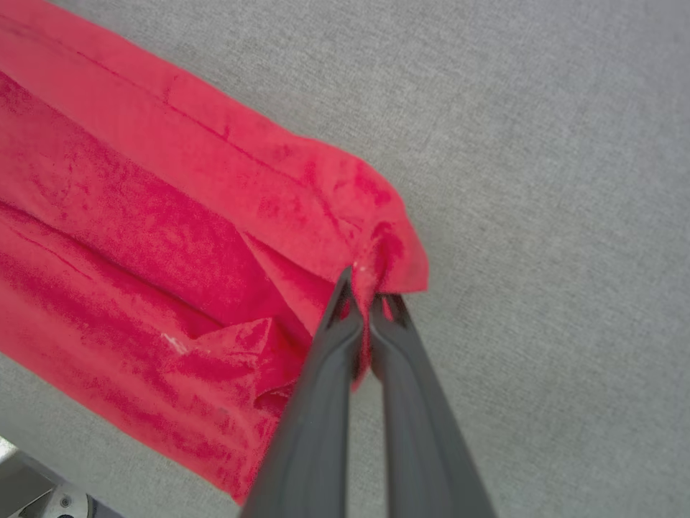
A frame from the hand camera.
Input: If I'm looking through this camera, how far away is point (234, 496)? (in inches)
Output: It's 7.0 in away.
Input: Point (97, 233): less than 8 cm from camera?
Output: No.
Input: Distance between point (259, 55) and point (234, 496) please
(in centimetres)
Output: Just about 22.9 cm.
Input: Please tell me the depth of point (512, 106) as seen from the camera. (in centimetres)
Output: Point (512, 106) sits about 18.5 cm away.
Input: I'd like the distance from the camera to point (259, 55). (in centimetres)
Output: Point (259, 55) sits about 18.8 cm away.
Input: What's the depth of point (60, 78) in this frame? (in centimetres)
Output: It's about 18.2 cm away.
